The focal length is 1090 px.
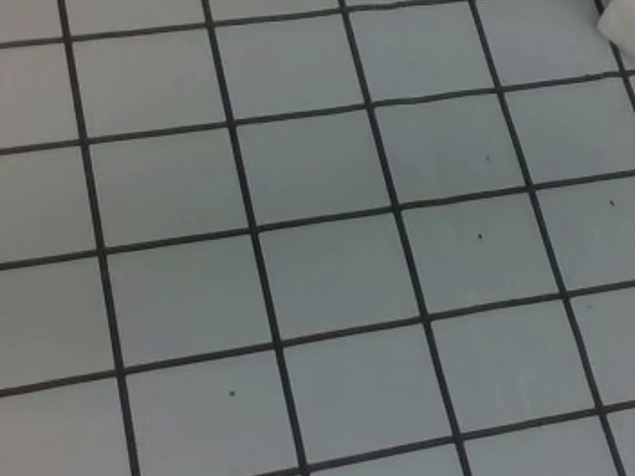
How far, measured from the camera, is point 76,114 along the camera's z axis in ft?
1.23

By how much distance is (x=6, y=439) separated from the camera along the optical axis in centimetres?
32.4

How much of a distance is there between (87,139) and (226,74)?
0.176 ft

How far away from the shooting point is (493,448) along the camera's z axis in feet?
1.11

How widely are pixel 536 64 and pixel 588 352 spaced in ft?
0.37

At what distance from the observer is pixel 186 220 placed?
1.182 ft

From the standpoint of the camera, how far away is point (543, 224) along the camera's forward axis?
0.38 m

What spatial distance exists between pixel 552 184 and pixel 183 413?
0.15 metres

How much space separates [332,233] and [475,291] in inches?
2.02

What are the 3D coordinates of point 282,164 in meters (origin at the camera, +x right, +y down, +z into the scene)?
(-0.012, -0.025, 0.374)

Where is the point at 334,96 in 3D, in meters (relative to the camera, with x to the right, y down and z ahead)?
(0.006, -0.050, 0.389)

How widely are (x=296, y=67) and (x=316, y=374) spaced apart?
0.377ft

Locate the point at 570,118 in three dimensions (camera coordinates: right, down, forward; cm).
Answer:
(9.2, -4.4, 39.7)

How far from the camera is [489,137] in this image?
38.9 cm

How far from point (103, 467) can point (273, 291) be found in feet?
0.25

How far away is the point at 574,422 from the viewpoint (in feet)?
1.14

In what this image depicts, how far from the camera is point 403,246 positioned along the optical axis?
36.6cm

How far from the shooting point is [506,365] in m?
0.35
